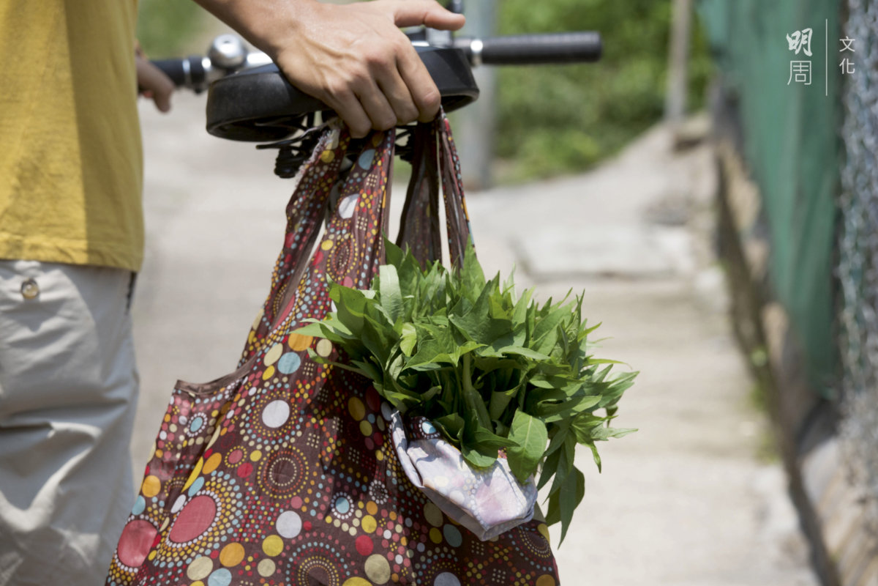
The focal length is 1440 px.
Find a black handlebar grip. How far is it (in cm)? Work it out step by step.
Location: (539, 48)
Edge pixels: (473, 52), (601, 45)
Size in pixels = √((601 − 473)² + (52 − 45)²) = 128 px
Physical size ≈ 13.3 cm
Depth = focal length × physical size ÷ size in pixels = 1440 × 13.3 ÷ 128 = 149.6 cm
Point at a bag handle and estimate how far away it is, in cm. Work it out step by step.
Location: (299, 229)
Edge pixels: (243, 362), (338, 124)
Size in pixels = √((338 − 243)² + (362 − 124)²) = 256 px
Physical size ≈ 21.1 cm
Depth = focal length × physical size ÷ size in pixels = 1440 × 21.1 ÷ 256 = 118.7 cm
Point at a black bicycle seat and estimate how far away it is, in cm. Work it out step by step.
Location: (289, 105)
Edge pixels: (207, 113), (470, 73)
Size in pixels = √((470 − 207)² + (113 − 73)²) = 266 px
Physical size ≈ 22.1 cm
Depth = focal length × physical size ÷ size in pixels = 1440 × 22.1 ÷ 266 = 119.6 cm
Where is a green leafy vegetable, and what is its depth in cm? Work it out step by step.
Location: (482, 368)
Edge pixels: (334, 284), (619, 436)
Size in pixels = √((619 − 334)² + (436 − 284)²) = 323 px
Physical size ≈ 24.0 cm
Depth = focal length × physical size ÷ size in pixels = 1440 × 24.0 ÷ 323 = 107.0 cm
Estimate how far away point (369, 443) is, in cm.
110.6
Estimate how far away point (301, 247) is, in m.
1.180
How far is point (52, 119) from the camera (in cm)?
124.0
